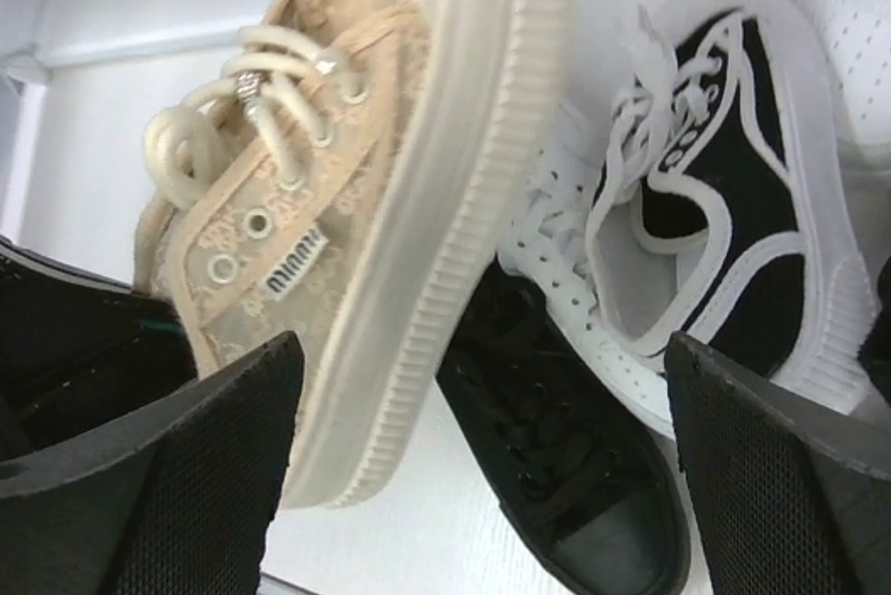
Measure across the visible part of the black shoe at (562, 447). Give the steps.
Real size ≈ 8.2 cm
Edge pixels: (498, 497), (619, 404)
Size in pixels = √((619 − 498)² + (497 − 404)²) = 153 px
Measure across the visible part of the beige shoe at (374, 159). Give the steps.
Real size ≈ 9.5 cm
Edge pixels: (209, 85), (503, 217)
Size in pixels = √((503 − 209)² + (217 − 85)²) = 322 px
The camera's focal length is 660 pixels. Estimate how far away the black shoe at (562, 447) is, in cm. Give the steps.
Distance = focal length × real size ÷ size in pixels = 660 × 8.2 ÷ 153 = 35.4 cm
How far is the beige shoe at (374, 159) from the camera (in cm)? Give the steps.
Distance = focal length × real size ÷ size in pixels = 660 × 9.5 ÷ 322 = 19.5 cm
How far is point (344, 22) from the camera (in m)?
0.195
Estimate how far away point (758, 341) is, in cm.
22.9
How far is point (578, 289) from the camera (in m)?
0.320
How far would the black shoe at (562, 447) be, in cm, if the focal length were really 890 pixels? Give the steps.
Distance = focal length × real size ÷ size in pixels = 890 × 8.2 ÷ 153 = 47.7 cm
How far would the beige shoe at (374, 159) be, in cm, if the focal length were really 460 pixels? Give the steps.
Distance = focal length × real size ÷ size in pixels = 460 × 9.5 ÷ 322 = 13.6 cm
